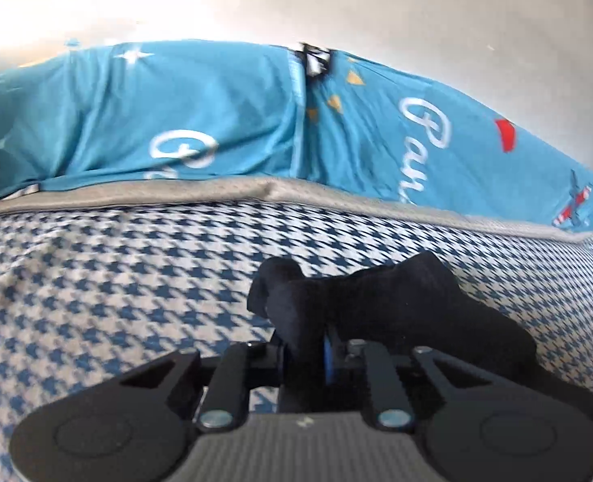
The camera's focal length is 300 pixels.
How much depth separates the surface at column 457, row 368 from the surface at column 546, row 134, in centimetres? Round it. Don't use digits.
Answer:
Thirty-eight centimetres
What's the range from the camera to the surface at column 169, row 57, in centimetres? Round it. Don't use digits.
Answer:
Twenty-seven centimetres
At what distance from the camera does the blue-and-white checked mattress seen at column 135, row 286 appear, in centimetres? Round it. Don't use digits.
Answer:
Twenty-one centimetres
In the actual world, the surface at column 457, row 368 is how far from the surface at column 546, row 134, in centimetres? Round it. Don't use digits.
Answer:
Sixty-eight centimetres
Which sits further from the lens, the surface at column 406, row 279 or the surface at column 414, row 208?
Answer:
The surface at column 414, row 208
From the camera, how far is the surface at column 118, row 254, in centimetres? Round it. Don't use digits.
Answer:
Twenty-three centimetres
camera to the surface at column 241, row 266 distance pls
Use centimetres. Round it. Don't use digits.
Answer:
Twenty-four centimetres
